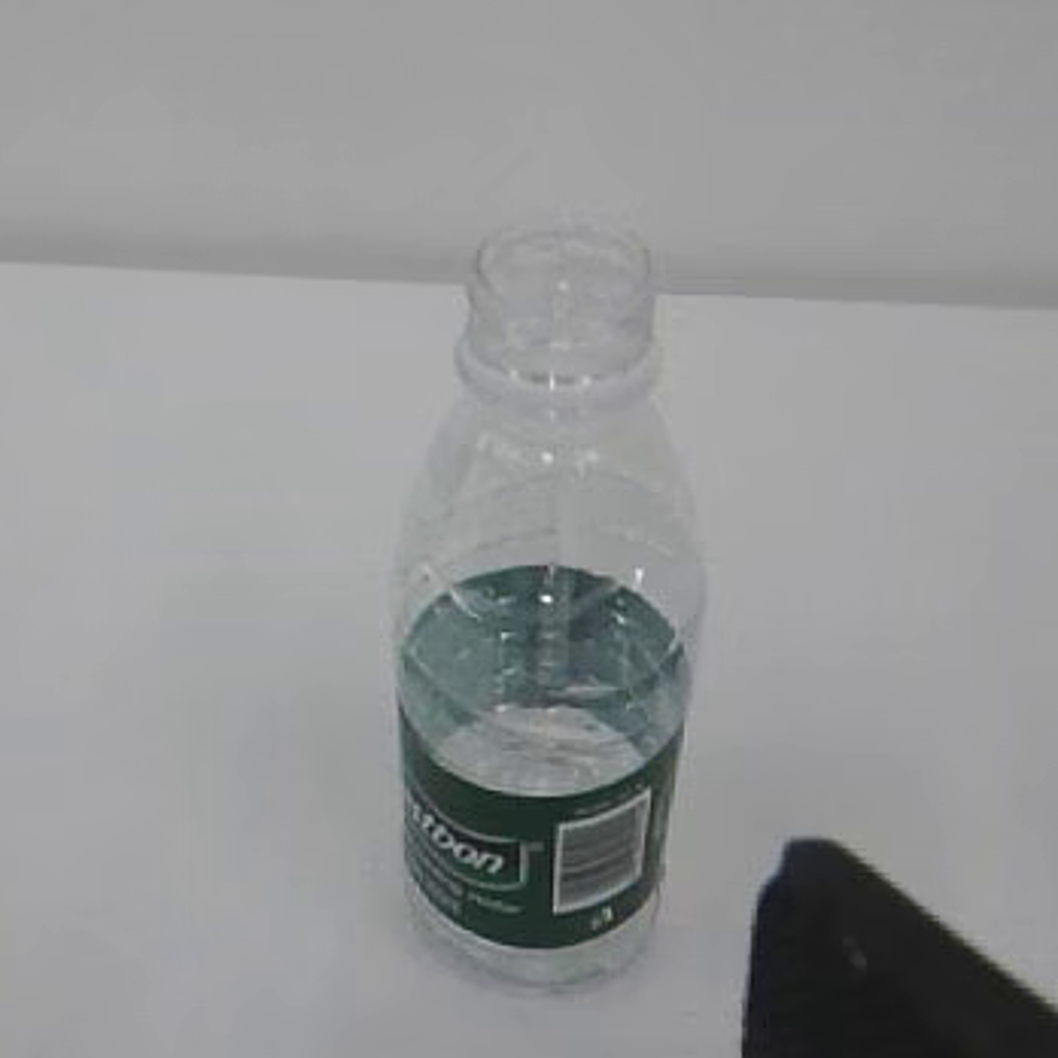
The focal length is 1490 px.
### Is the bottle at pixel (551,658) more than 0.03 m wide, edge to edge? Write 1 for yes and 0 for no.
1

